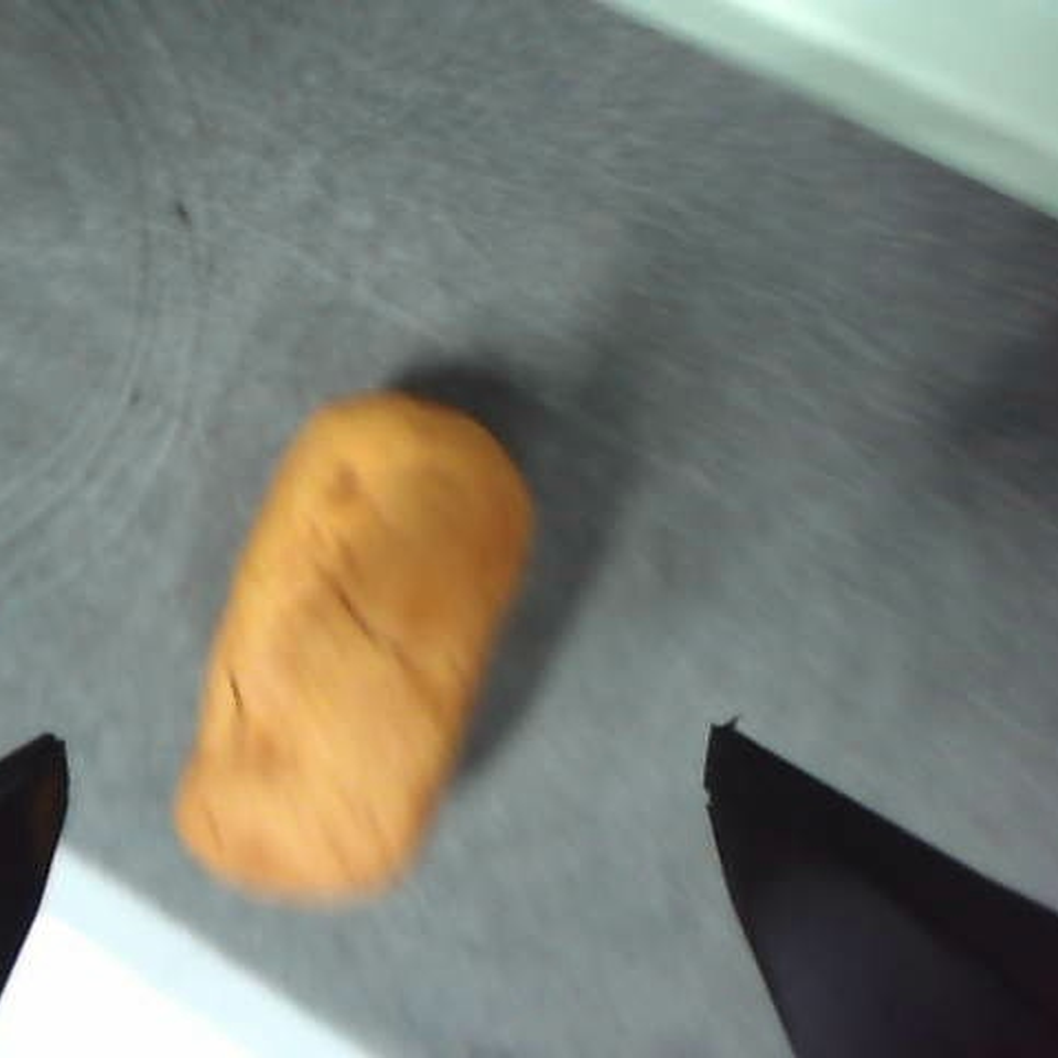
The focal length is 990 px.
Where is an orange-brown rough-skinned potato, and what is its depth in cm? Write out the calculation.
Location: (391, 538)
Opposite edges: (264, 893), (438, 405)
Apparent span = √((438 - 264)² + (893 - 405)²) = 518 px
True span ≈ 9.0 cm
Depth = focal length × true span / apparent span = 990 × 9.0 / 518 = 17.2 cm
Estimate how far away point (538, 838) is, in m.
0.21
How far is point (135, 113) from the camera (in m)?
0.21
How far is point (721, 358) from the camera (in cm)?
18.6
